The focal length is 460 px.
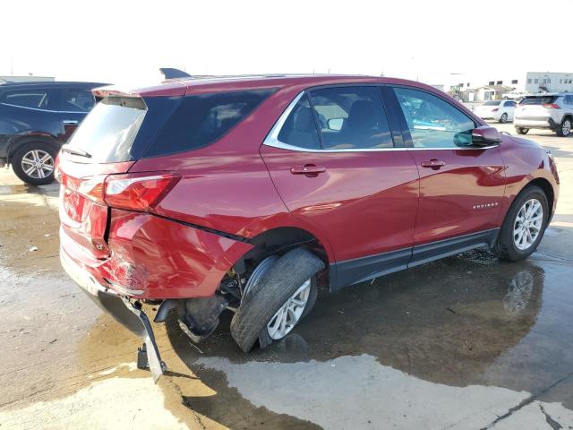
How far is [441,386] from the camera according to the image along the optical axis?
2758mm

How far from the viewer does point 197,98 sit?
8.93 ft

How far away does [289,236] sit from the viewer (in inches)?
124

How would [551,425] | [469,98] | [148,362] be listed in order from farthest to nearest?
[469,98], [148,362], [551,425]

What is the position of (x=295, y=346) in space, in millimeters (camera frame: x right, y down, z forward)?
(60, 919, 3211)

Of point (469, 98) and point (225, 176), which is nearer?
point (225, 176)

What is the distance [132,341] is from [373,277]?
6.15 feet

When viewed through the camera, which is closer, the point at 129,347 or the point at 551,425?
the point at 551,425

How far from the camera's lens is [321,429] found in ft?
7.96

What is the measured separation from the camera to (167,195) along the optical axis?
248 cm

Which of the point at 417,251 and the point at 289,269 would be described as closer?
the point at 289,269

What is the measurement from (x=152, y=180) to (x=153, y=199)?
0.33 feet

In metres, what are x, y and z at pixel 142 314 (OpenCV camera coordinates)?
(-0.86, 0.60, 2.74)

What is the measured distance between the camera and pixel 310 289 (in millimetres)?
3268

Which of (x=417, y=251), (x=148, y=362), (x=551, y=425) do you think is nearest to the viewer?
(x=551, y=425)

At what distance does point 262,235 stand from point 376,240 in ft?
3.26

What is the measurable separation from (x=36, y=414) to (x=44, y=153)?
22.9 ft

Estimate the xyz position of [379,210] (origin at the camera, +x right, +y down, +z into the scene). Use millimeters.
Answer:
(681, -36, 3369)

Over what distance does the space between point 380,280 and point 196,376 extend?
209 cm

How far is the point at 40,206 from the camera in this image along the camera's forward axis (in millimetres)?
7207

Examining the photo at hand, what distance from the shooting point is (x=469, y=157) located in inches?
157

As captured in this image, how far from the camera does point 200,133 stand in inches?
106

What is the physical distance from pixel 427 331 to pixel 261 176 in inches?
68.8
